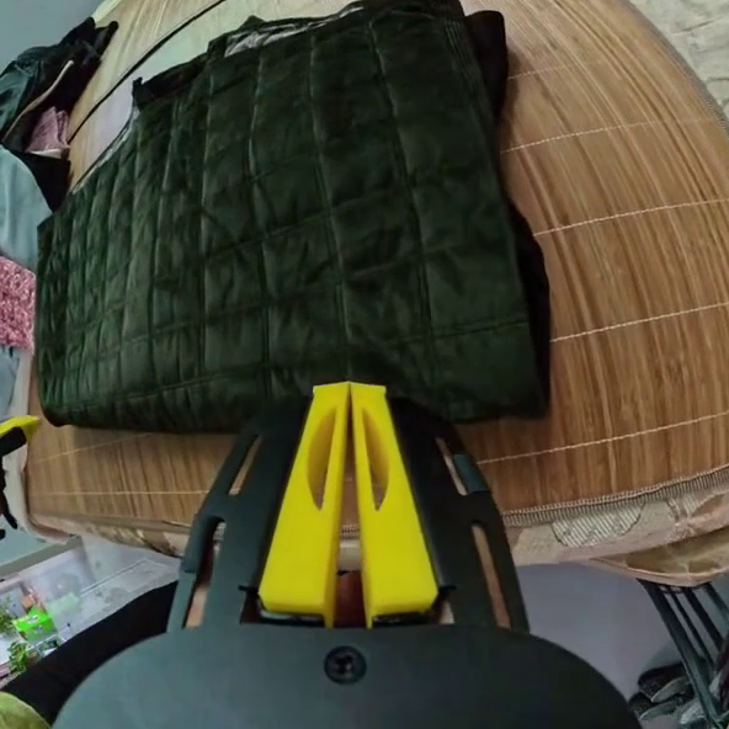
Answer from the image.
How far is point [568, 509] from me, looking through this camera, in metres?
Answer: 0.165 m
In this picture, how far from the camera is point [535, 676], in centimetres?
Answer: 3.6 cm
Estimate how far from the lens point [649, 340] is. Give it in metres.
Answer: 0.151 m
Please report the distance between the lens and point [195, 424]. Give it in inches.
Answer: 9.1 in
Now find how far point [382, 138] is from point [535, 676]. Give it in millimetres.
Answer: 228 mm
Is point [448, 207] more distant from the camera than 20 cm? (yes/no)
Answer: No
